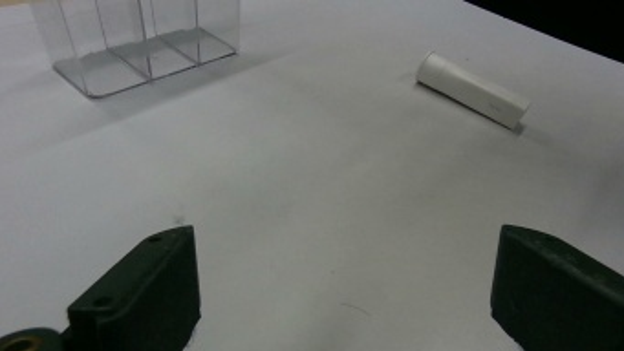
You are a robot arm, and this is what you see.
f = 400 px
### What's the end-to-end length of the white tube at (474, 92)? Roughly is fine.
9 cm.

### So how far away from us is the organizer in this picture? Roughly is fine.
25 cm.

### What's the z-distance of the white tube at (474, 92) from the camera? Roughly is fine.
31 cm.

